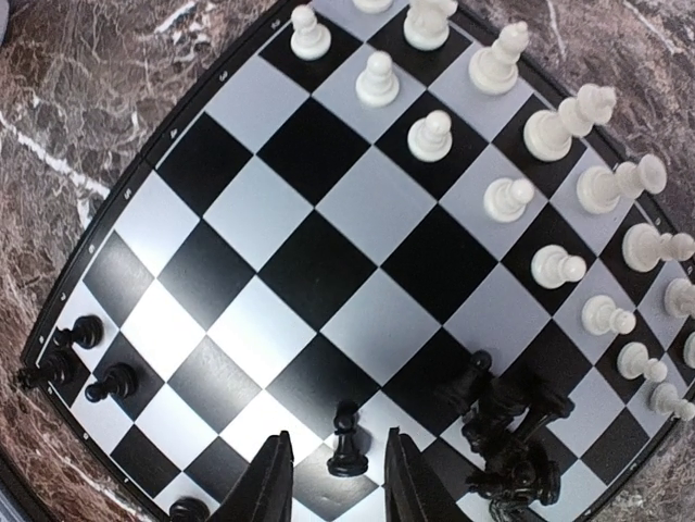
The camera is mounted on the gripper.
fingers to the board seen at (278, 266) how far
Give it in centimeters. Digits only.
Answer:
6.9
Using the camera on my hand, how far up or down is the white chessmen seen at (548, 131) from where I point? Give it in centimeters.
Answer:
up 8.0
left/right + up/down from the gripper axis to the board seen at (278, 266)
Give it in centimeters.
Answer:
left 2.2 and up 2.7
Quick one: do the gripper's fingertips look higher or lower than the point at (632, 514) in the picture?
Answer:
Higher
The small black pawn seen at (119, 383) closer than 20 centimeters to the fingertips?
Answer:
Yes
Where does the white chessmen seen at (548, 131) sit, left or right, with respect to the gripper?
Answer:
right
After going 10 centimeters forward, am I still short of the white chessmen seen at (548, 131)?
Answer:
No
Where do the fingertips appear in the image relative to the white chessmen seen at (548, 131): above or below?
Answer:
Below
